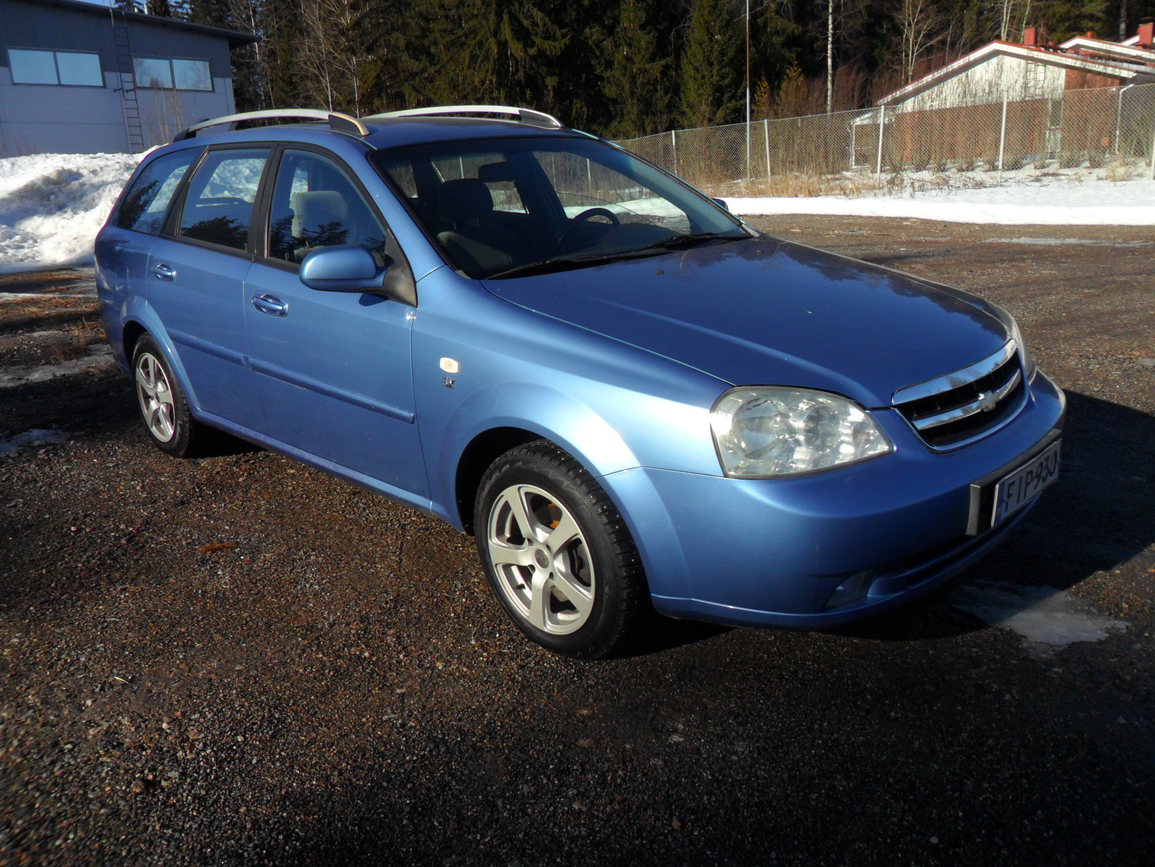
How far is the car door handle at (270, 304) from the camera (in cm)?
317.8
